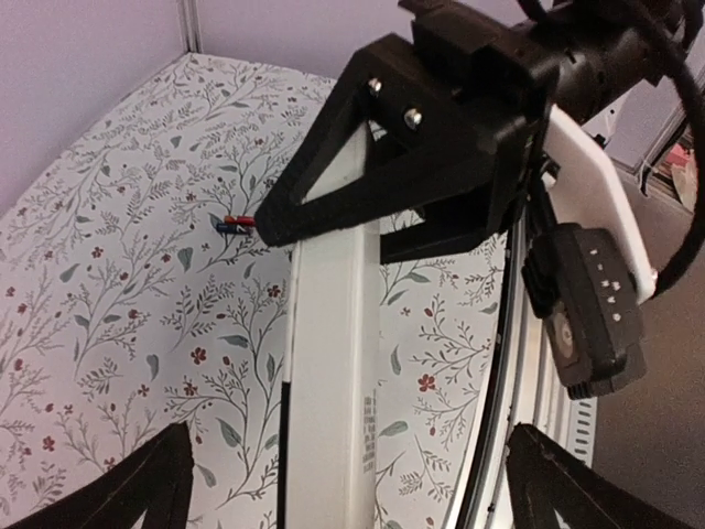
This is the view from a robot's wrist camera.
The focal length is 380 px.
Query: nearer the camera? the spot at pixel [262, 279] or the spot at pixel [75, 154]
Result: The spot at pixel [262, 279].
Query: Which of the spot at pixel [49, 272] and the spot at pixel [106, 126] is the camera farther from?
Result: The spot at pixel [106, 126].
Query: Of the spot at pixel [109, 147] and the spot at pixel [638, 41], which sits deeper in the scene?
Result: The spot at pixel [109, 147].
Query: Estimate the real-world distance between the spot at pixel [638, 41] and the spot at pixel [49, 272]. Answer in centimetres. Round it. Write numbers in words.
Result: Fifty-nine centimetres.
